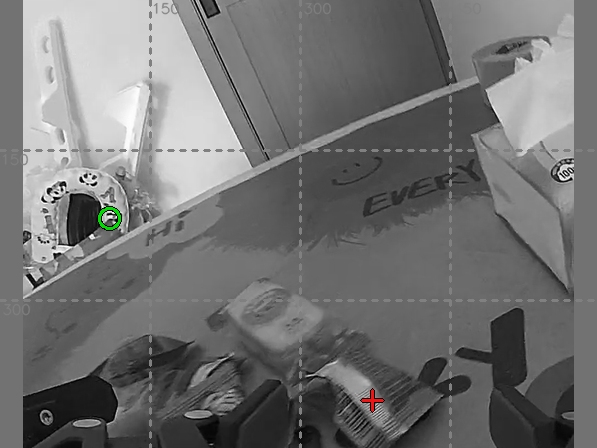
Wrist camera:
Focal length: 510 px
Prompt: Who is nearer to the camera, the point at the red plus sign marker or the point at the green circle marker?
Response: point at the red plus sign marker

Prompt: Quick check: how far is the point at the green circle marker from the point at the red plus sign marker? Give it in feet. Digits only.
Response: 5.4

